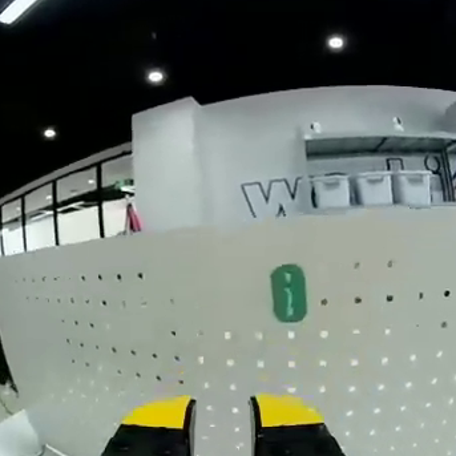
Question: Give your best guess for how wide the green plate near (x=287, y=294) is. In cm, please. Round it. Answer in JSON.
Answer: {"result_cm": 3}

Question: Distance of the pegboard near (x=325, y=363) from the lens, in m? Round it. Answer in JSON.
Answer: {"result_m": 0.21}

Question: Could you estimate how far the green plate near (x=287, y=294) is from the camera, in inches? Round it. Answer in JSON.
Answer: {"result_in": 8}

